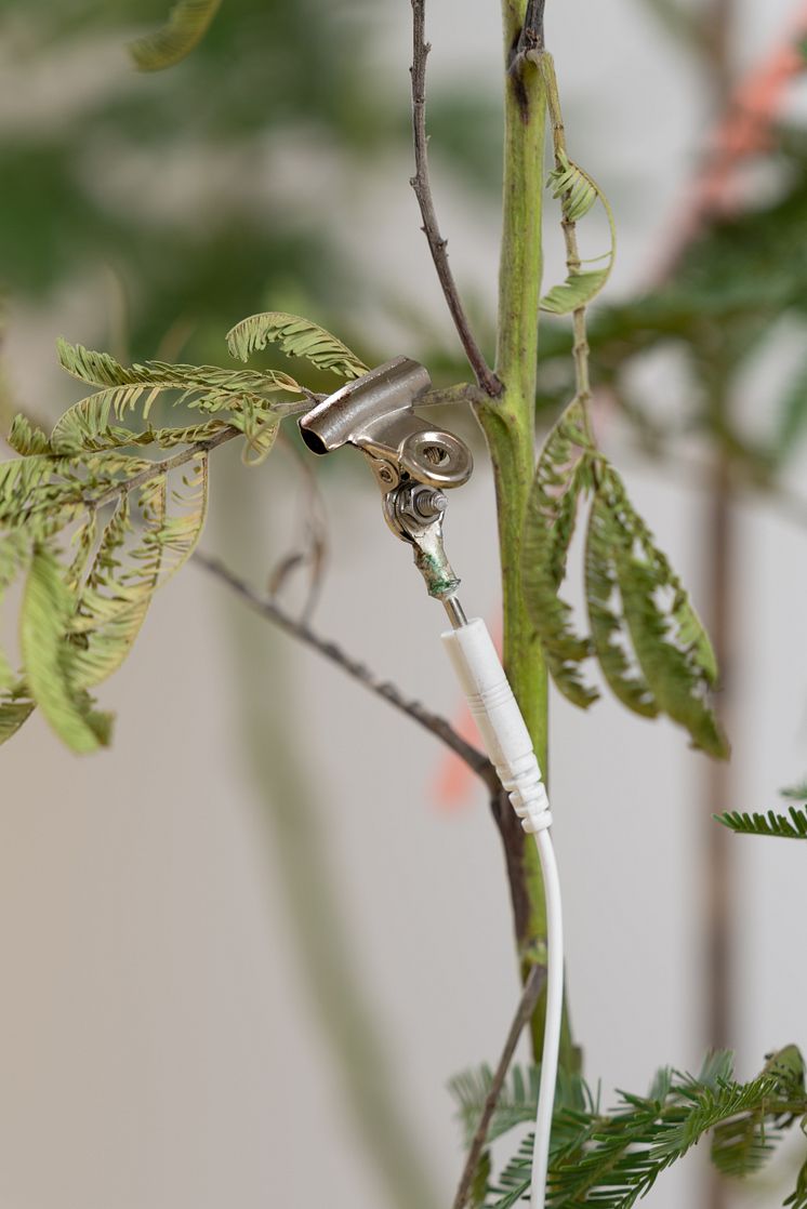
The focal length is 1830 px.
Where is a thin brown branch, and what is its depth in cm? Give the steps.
Pixel: (354, 668)
Edges: (196, 553), (497, 780)
Apparent span = sqrt((497 - 196)**2 + (780 - 553)**2) = 377 px
Actual span ~ 6.1 cm
Distance = focal length * actual span / apparent span = 1830 * 6.1 / 377 = 29.6 cm
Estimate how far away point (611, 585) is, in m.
0.251
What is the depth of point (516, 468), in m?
0.255
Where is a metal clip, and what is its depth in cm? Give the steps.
Pixel: (398, 456)
Edges: (359, 379), (457, 586)
Apparent span = sqrt((457 - 359)**2 + (586 - 379)**2) = 229 px
Actual span ~ 3.0 cm
Distance = focal length * actual span / apparent span = 1830 * 3.0 / 229 = 24.0 cm
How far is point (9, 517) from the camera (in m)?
0.212
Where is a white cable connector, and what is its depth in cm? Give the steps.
Pixel: (500, 720)
Edges: (461, 626), (541, 829)
Apparent span = sqrt((541 - 461)**2 + (829 - 626)**2) = 218 px
Actual span ~ 3.0 cm
Distance = focal length * actual span / apparent span = 1830 * 3.0 / 218 = 25.2 cm
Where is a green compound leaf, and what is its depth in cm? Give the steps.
Pixel: (553, 550)
Edges: (560, 690), (574, 400)
Apparent span = sqrt((574 - 560)**2 + (690 - 400)**2) = 290 px
Actual span ~ 3.9 cm
Distance = focal length * actual span / apparent span = 1830 * 3.9 / 290 = 24.6 cm
